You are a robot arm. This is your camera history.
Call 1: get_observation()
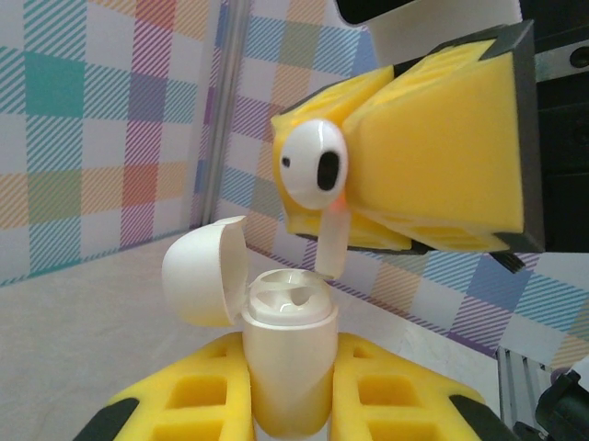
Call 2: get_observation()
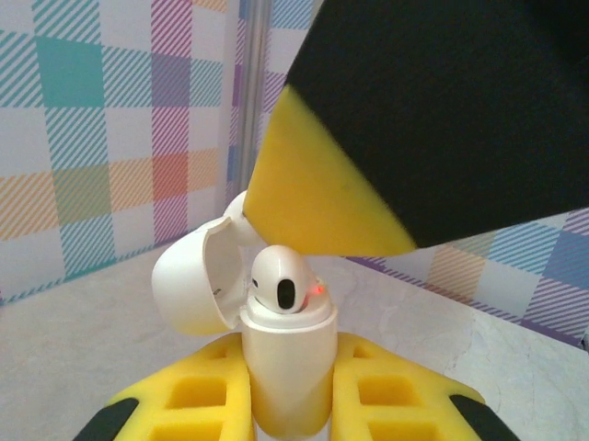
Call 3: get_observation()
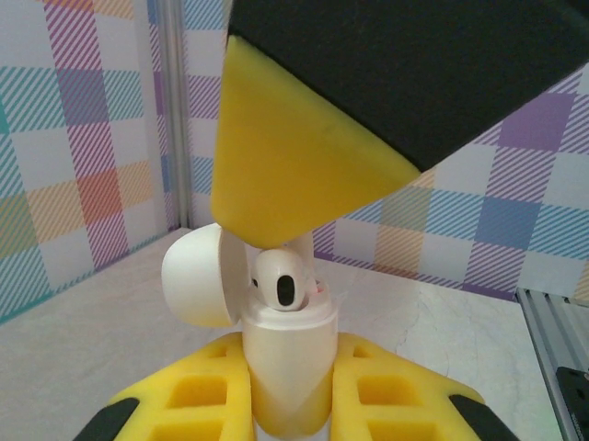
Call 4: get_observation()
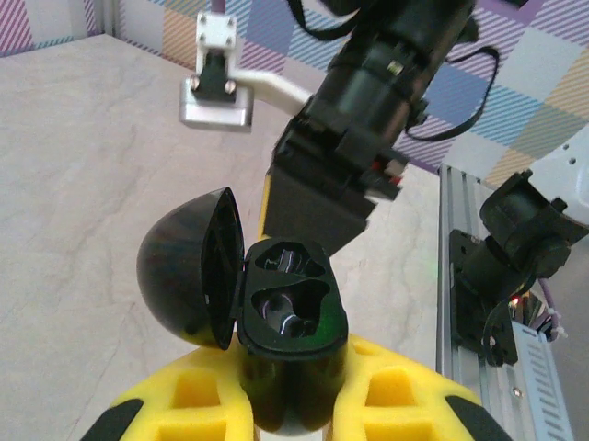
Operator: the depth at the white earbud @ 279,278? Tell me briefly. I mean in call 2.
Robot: 69 millimeters.
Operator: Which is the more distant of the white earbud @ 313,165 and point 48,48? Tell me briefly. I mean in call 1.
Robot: Farther: point 48,48
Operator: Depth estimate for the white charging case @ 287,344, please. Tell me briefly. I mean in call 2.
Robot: About 66 millimeters.
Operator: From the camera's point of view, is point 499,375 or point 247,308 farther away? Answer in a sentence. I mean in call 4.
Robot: That would be point 499,375.
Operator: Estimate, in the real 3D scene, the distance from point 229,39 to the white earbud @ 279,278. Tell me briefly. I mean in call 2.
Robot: Roughly 783 millimeters.
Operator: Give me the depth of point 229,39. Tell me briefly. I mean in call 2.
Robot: Looks like 738 millimeters.
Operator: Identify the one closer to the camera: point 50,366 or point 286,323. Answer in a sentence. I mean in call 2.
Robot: Point 286,323 is in front.
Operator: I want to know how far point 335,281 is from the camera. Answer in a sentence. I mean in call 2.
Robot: It's 659 millimeters away.
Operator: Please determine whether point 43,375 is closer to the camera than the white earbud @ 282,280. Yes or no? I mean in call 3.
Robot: no
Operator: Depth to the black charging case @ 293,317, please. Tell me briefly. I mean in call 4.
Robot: 74 millimeters or so.
